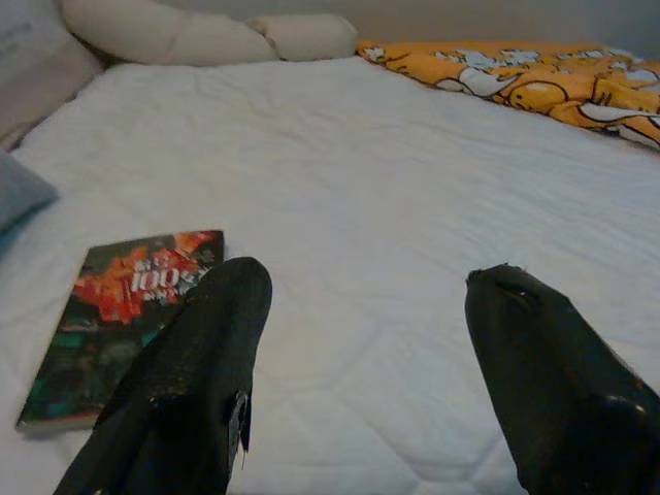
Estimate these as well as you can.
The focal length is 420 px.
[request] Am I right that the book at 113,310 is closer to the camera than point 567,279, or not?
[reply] yes
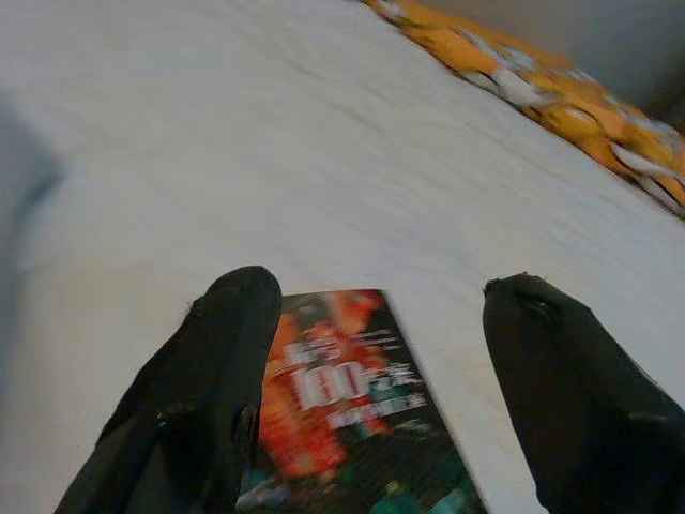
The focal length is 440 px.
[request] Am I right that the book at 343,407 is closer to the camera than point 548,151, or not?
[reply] yes
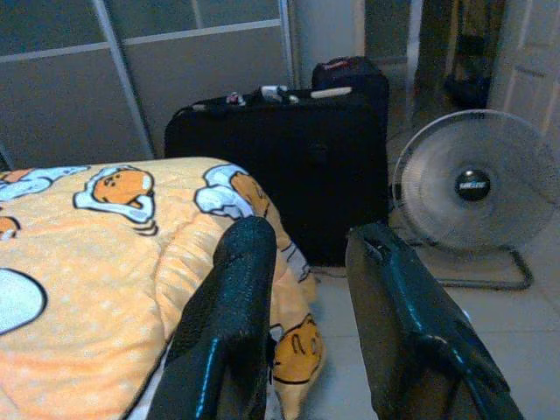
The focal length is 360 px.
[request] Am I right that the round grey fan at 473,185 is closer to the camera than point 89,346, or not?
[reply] no
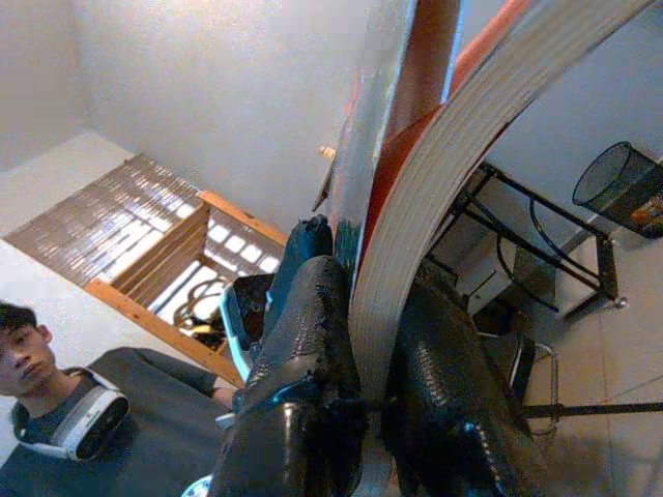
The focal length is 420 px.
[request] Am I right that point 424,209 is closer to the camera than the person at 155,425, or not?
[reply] yes
